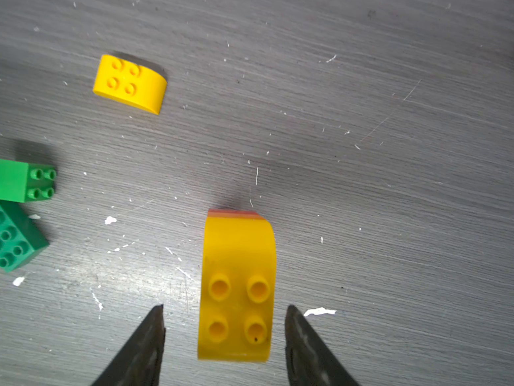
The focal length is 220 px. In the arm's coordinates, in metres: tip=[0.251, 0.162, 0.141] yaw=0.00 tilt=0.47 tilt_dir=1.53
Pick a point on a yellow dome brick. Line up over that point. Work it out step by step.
Yellow dome brick: pixel (236, 287)
Where the gripper would land: (230, 316)
Gap right in the image ≈ 0.002 m
Gap up in the image ≈ 0.013 m
Image right, in the arm's axes = (cos(yaw), sin(yaw)) = (cos(0.00), sin(0.00)) = (1.000, 0.000)
Image up, in the arm's axes = (-sin(yaw), cos(yaw)) = (0.000, 1.000)
Move = gap right × image right + gap up × image up = 0.002 × (1.000, 0.000) + 0.013 × (0.000, 1.000) = (0.002, 0.013) m
Target = tip + move = (0.251, 0.162) + (0.002, 0.013) = (0.253, 0.175) m
Distance to move = √(0.002² + 0.013²) = 0.013 m
Lined up before moving (within 0.02 m)? 0.013 < 0.02, so yes
